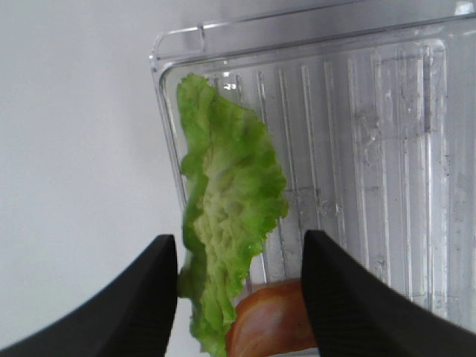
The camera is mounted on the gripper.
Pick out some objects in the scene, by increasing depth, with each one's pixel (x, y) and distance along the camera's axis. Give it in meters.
1. clear plastic container: [368, 107], 0.181 m
2. red tomato slice: [271, 320], 0.210 m

